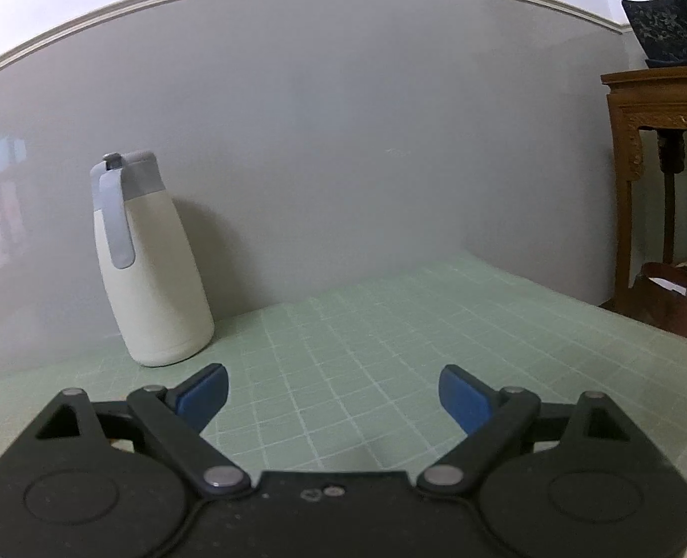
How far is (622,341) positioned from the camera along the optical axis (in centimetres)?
27.4

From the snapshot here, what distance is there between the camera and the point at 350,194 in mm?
556

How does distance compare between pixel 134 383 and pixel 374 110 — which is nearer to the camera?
pixel 134 383

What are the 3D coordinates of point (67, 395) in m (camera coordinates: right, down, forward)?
(-0.072, 0.031, 0.074)

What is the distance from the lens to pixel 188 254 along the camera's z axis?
1.383 ft

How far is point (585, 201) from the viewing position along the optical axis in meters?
0.714

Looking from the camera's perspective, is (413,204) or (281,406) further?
(413,204)

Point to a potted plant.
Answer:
[670, 21]

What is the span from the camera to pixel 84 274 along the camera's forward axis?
460 millimetres

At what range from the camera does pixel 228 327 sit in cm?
50.3

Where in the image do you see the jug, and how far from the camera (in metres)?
(151,266), 0.376 metres

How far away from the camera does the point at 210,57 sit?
450 millimetres

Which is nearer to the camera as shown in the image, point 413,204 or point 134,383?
point 134,383

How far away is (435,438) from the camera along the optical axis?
0.777 feet

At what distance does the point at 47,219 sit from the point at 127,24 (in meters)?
0.322

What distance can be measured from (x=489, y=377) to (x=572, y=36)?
2.798 ft

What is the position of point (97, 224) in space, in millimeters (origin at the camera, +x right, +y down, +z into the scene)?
(-291, -66, 370)

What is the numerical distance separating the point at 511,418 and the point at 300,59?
1.833 ft

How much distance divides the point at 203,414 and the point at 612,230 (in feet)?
3.284

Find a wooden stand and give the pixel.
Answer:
(669, 208)
